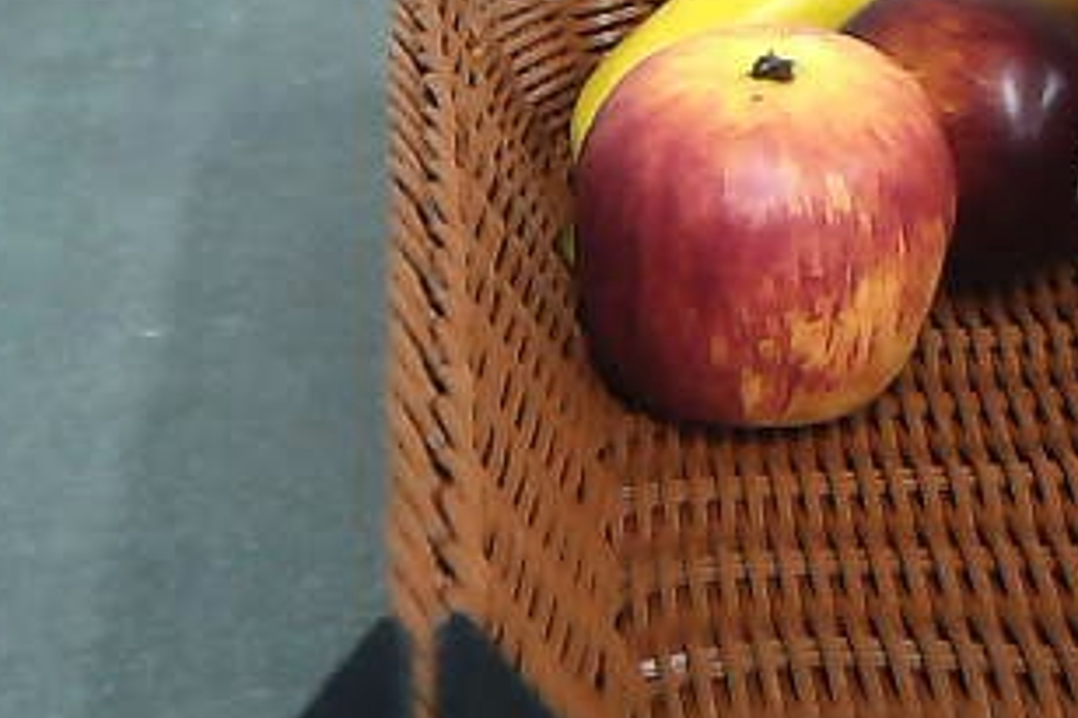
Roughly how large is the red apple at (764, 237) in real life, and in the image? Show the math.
Actual size: about 7.3 cm
Endpoints: (764, 29), (764, 425)
Size in pixels = 425 - 29 = 396 px
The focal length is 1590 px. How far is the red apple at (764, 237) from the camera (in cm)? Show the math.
Depth = focal length * actual size / size in pixels = 1590 * 7.3 / 396 = 29.3 cm
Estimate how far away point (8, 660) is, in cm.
28.9
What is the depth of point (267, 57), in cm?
49.7
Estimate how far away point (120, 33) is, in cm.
52.3
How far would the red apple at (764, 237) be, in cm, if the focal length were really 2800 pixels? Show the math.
Depth = focal length * actual size / size in pixels = 2800 * 7.3 / 396 = 51.6 cm
